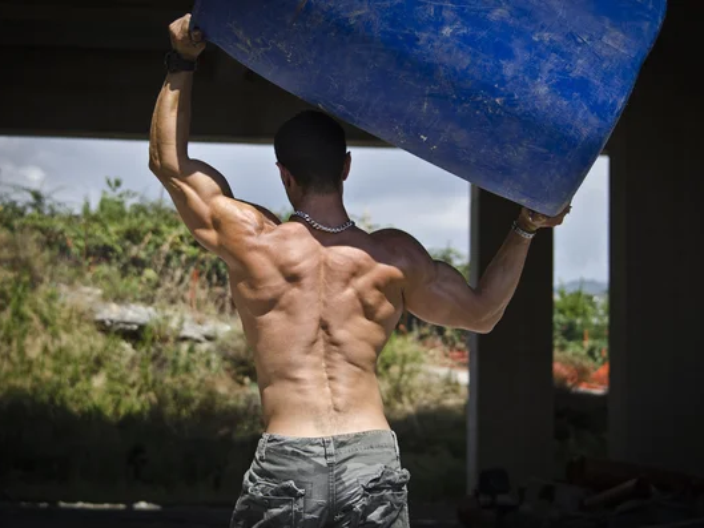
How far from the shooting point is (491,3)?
9.60ft

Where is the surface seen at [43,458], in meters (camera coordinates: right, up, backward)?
(-4.38, -2.76, -15.69)

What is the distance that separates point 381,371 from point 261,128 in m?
8.92

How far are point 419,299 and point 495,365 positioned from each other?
28.3ft

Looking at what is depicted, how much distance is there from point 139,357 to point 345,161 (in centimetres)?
1670

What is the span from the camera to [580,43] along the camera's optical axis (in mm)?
2988

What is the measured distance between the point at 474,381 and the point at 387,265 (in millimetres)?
8910

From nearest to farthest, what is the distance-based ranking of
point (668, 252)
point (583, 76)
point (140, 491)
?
point (583, 76)
point (668, 252)
point (140, 491)

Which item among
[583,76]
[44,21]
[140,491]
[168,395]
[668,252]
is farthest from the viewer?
[168,395]

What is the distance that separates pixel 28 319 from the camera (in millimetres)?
19445

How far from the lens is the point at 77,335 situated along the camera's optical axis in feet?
63.8

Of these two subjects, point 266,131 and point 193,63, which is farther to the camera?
point 266,131

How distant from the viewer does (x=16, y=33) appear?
1162 centimetres

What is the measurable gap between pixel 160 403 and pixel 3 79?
763cm

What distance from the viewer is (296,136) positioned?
314cm

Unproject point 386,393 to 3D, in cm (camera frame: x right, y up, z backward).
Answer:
(62, -230, -1977)

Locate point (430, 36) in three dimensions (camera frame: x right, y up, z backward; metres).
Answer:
(0.21, 0.59, -2.90)

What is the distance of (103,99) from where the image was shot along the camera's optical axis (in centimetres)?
1204

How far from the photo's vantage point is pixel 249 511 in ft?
9.58

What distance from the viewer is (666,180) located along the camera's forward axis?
917cm

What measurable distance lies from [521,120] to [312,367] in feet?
2.86

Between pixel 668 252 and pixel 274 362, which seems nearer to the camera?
pixel 274 362

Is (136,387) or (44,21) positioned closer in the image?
(44,21)
